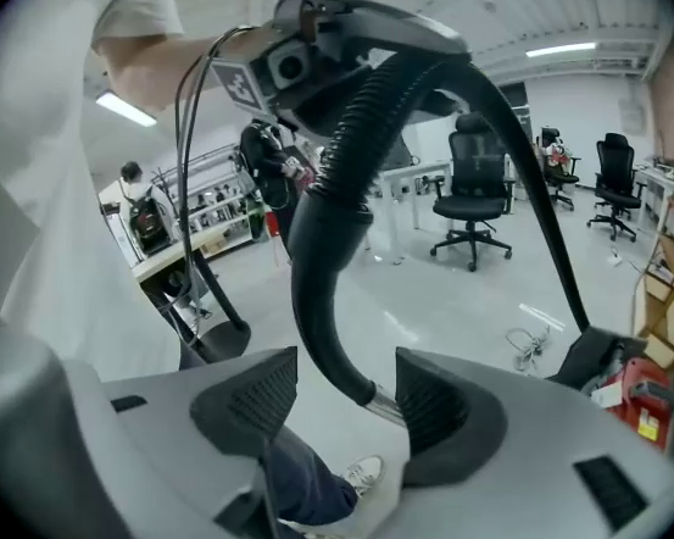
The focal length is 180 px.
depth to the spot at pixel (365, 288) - 1389 mm
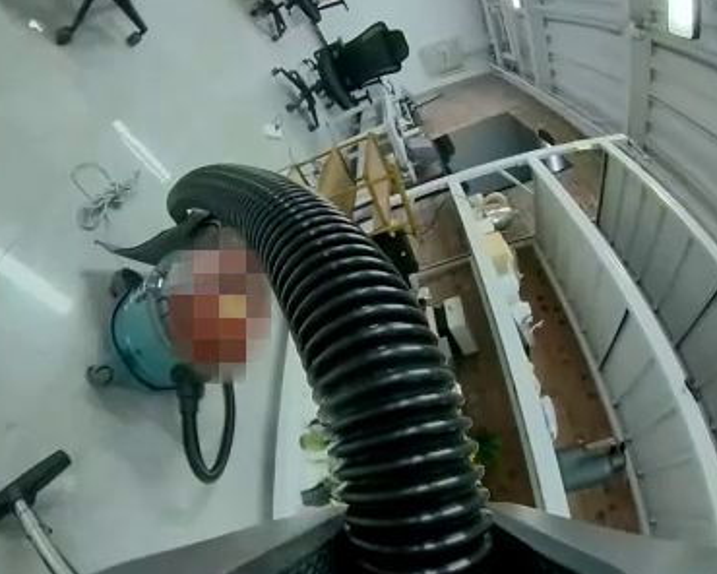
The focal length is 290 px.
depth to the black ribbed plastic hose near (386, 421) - 71 mm
